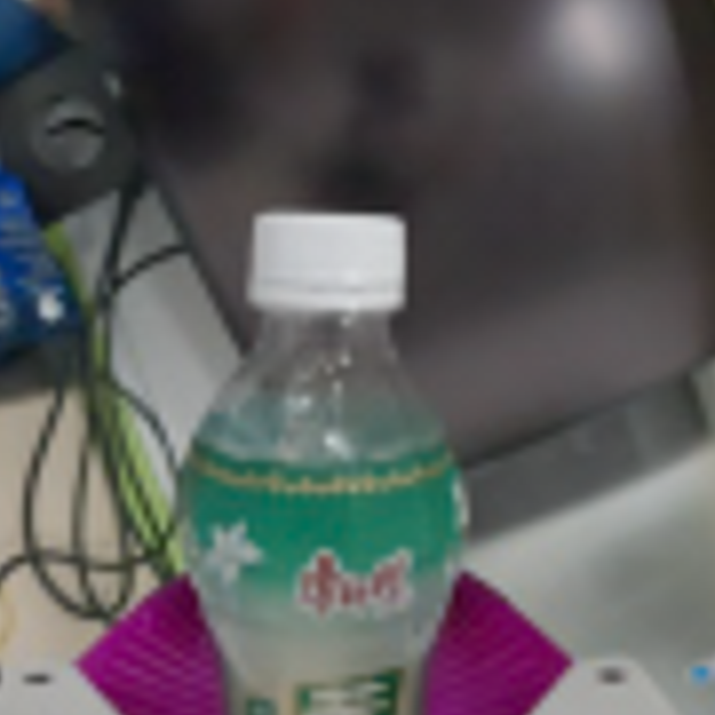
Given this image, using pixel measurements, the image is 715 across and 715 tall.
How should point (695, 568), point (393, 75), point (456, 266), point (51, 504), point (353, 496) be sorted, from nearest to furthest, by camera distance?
1. point (353, 496)
2. point (393, 75)
3. point (456, 266)
4. point (51, 504)
5. point (695, 568)

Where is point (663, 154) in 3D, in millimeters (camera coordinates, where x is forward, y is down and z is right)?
(335, -104, 165)

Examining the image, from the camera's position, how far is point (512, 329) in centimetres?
37.2

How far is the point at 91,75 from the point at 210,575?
1.250ft

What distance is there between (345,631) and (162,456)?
399mm

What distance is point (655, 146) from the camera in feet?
1.094

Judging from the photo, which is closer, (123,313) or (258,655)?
(258,655)

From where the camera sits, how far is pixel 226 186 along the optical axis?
1.149 ft

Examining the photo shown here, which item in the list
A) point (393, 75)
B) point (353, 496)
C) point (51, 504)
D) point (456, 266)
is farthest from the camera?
point (51, 504)

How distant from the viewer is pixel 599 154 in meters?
0.337

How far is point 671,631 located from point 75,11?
1.860 ft

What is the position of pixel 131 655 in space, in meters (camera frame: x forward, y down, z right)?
(0.104, 0.050, -0.036)

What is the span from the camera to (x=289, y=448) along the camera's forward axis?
0.342ft

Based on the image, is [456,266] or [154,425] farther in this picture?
[154,425]

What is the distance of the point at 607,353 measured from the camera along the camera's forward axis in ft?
1.228

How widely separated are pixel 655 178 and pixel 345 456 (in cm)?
30.6

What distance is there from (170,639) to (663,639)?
46.3 cm

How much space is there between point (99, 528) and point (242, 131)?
27.2cm

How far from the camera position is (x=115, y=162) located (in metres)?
0.407

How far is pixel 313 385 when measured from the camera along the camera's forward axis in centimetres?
10.9

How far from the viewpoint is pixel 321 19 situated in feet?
1.043

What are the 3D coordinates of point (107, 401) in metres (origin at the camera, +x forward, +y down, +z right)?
(0.471, 0.033, -0.176)

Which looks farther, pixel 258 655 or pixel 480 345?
pixel 480 345
